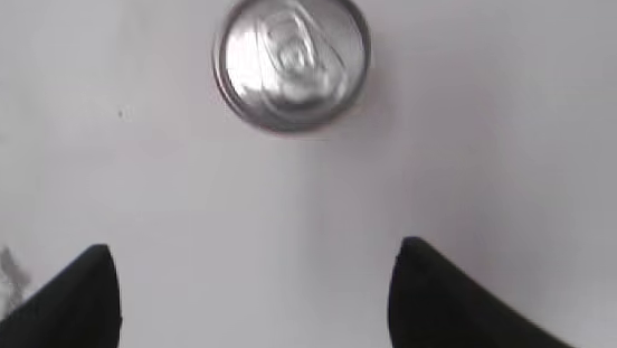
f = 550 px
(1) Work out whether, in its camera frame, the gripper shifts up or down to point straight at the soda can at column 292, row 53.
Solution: up
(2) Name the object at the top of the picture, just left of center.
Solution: A drink can
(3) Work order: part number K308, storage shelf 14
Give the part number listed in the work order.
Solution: The part number is K308.
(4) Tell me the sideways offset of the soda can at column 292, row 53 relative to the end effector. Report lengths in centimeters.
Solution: 1.4 cm to the right
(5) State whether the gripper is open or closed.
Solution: Open
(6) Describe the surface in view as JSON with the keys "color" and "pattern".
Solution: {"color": "light gray", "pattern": "mostly plain"}
